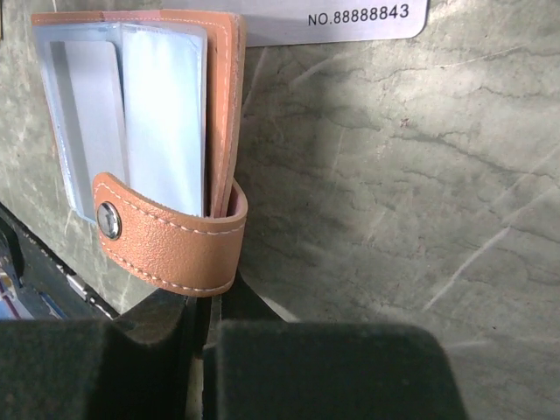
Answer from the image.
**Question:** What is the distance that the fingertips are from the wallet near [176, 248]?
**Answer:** 6.2 cm.

